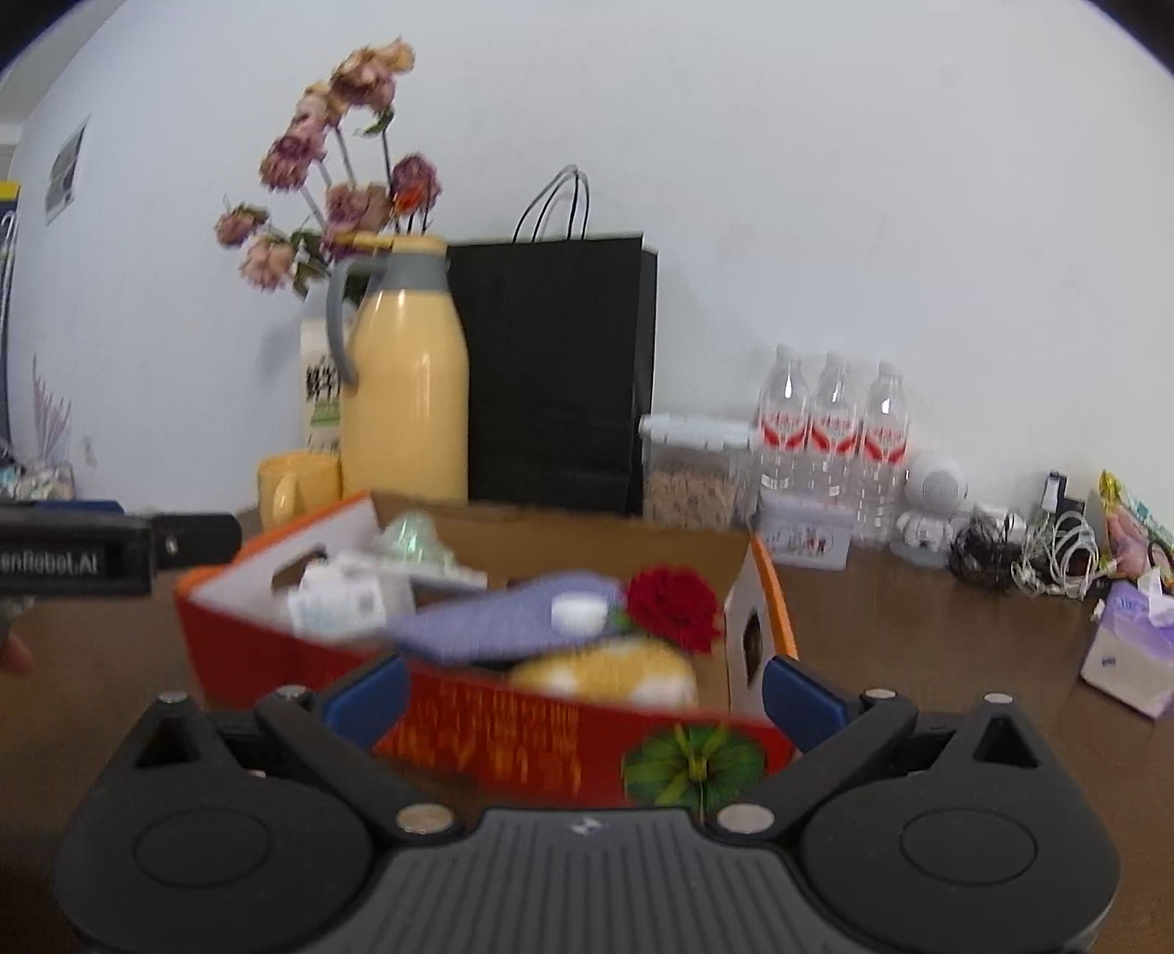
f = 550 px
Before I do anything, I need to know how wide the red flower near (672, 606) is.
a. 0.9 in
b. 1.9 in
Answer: b
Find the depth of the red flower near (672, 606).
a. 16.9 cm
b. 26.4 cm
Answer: b
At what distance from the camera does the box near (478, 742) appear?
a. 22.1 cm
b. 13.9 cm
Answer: a
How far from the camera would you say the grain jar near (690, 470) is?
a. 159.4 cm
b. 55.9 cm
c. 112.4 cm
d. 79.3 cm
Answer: b
